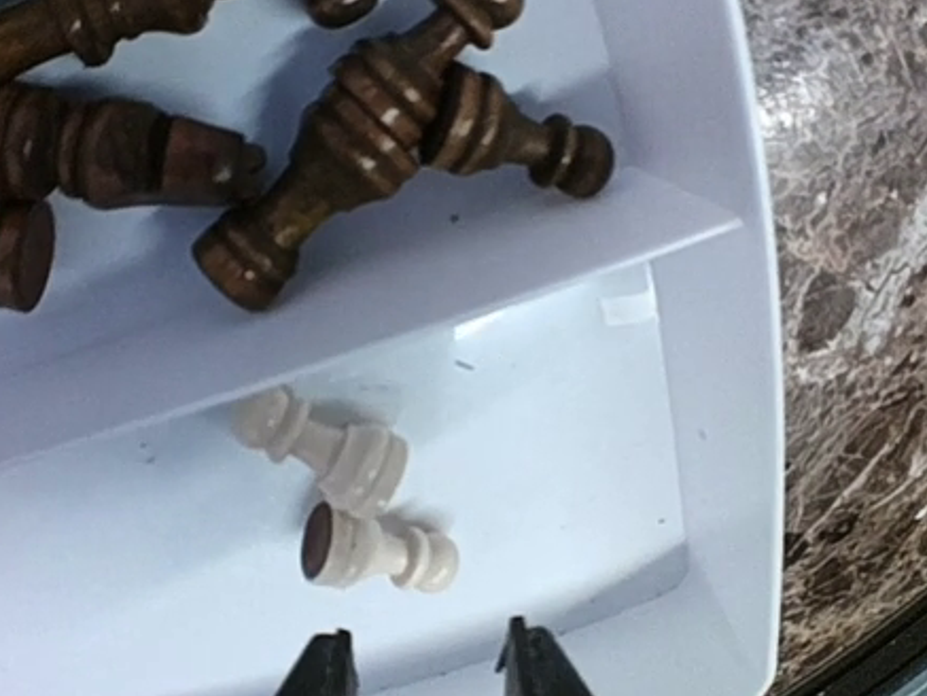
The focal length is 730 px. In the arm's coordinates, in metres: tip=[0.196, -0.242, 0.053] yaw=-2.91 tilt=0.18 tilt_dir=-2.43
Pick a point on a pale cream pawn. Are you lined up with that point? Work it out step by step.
Pale cream pawn: at (348, 548)
Where the gripper would land: (399, 530)
Offset right in the picture ≈ -0.009 m
Offset up in the picture ≈ 0.001 m
Picture right, in the arm's axes = (cos(yaw), sin(yaw)) = (cos(-2.91), sin(-2.91)) = (-0.973, -0.230)
Picture up, in the arm's axes = (-sin(yaw), cos(yaw)) = (0.230, -0.973)
Move = offset right * picture right + offset up * picture up = -0.009 * (-0.973, -0.230) + 0.001 * (0.230, -0.973) = (0.009, 0.001) m
Goal = tip + move = (0.196, -0.242) + (0.009, 0.001) = (0.205, -0.241) m
Distance to move = sqrt(0.009^2 + 0.001^2) = 0.009 m
Lined up (within 0.02 m)? 0.009 < 0.02, so yes
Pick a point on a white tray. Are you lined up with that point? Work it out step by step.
White tray: at (83, 610)
Where the gripper would land: (399, 530)
Offset right in the picture ≈ -0.065 m
Offset up in the picture ≈ -0.025 m
Picture right, in the arm's axes = (cos(yaw), sin(yaw)) = (cos(-2.91), sin(-2.91)) = (-0.973, -0.230)
Picture up, in the arm's axes = (-sin(yaw), cos(yaw)) = (0.230, -0.973)
Move = offset right * picture right + offset up * picture up = -0.065 * (-0.973, -0.230) + (-0.025) * (0.230, -0.973) = (0.057, 0.039) m
Goal = tip + move = (0.196, -0.242) + (0.057, 0.039) = (0.253, -0.203) m
Distance to move = sqrt(0.057^2 + 0.039^2) = 0.069 m
Lined up (within 0.02 m)? 0.069 >= 0.02, so no
